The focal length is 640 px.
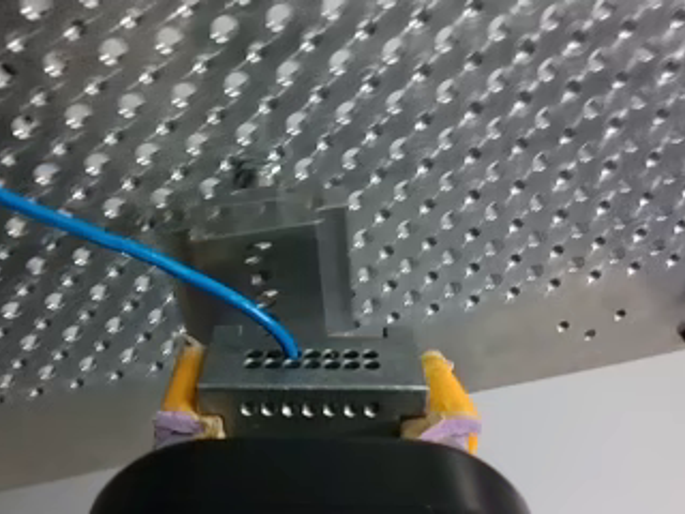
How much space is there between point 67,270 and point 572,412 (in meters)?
0.300

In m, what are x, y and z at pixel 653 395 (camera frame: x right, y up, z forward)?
(0.187, -0.084, 0.400)

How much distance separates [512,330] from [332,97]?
161 millimetres

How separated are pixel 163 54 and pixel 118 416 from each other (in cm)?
19.1

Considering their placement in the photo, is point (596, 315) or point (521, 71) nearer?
point (521, 71)

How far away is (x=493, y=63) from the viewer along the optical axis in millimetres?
254

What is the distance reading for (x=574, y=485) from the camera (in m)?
0.439

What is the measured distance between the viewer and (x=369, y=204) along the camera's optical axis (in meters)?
0.281

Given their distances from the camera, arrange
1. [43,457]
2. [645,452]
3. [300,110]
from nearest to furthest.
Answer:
[300,110]
[43,457]
[645,452]

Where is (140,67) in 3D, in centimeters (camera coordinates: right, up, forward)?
(-7.3, 6.9, 23.2)

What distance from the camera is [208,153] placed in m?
0.255

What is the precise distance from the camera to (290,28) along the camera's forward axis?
0.234 meters

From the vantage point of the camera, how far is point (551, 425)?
40.2cm

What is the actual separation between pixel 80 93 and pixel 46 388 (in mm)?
155

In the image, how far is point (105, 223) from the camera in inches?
10.46

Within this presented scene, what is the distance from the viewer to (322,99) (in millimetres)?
250

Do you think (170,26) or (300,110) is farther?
(300,110)

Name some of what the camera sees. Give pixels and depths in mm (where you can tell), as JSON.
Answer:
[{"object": "table", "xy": [544, 161], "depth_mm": 285}, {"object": "holder", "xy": [262, 251]}, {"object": "connector", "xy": [309, 375]}]
